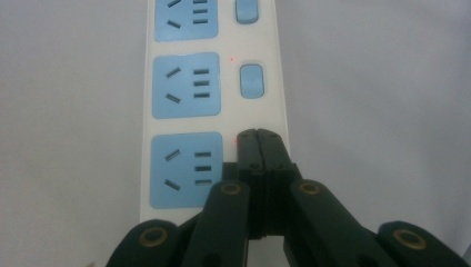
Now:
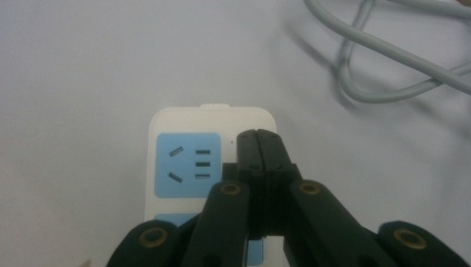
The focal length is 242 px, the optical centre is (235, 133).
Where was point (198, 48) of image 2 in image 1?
out of view
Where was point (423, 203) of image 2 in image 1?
[445, 66]
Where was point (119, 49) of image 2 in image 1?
out of view
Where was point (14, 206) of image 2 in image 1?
[33, 86]
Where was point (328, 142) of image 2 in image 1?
[333, 14]
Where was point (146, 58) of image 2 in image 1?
out of view
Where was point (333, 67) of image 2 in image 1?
out of view
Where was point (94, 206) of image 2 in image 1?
[103, 83]
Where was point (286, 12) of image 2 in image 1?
out of view
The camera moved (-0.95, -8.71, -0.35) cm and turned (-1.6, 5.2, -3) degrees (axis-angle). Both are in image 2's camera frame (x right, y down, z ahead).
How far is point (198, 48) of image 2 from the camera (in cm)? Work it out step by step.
In image 1: out of view, so can't triangulate
Estimated depth ≈ 17.4 cm
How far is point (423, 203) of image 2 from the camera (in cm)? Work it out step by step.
In image 1: (445, 66)
Lens distortion: small
Without the rotation = (445, 66) rotated by (1.6, -5.2, 3) degrees = (414, 74)
Parallax in y = 74 − 203 = -129 px
Pixels from centre = 74 − 133 = -59 px
Depth = (focal length × move down − pixels from centre × move ahead) / parallax = (242 × (-8.71) − (-59) × (-0.35)) / (-129) = (-2107.82 − 20.65) / (-129) = -2128.47 / (-129) = 16.5 cm
